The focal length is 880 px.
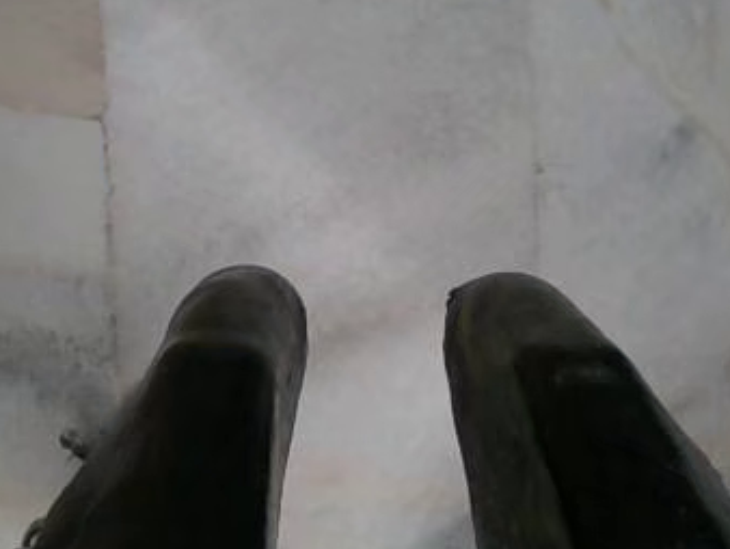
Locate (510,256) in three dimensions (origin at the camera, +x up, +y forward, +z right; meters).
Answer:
(0.014, 0.688, 0.112)

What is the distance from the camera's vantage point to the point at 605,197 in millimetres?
697

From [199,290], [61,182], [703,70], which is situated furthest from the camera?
[703,70]

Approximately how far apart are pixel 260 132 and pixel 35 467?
0.30 metres

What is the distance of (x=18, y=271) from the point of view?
2.082 ft

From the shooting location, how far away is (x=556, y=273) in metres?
0.69

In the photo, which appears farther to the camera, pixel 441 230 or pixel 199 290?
pixel 441 230

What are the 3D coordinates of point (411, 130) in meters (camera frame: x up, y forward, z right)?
(0.110, 0.670, 0.034)

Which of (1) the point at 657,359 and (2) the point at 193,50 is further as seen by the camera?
(1) the point at 657,359

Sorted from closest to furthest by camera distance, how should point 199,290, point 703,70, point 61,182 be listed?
1. point 199,290
2. point 61,182
3. point 703,70

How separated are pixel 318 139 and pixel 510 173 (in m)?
0.15

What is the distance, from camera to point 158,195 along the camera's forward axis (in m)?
0.65

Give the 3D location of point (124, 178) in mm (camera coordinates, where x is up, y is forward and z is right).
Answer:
(72, 641, -181)

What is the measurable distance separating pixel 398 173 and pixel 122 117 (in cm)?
21.3

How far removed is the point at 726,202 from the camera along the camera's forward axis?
0.71 m

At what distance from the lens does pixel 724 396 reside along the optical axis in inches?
28.60

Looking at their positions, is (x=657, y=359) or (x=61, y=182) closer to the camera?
(x=61, y=182)

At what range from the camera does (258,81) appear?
25.59 inches

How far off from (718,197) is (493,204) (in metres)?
0.18

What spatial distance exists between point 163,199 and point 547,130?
30.1 centimetres

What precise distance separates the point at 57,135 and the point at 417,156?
272 millimetres

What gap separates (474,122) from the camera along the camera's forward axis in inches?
26.64

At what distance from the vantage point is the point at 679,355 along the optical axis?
71.7 centimetres
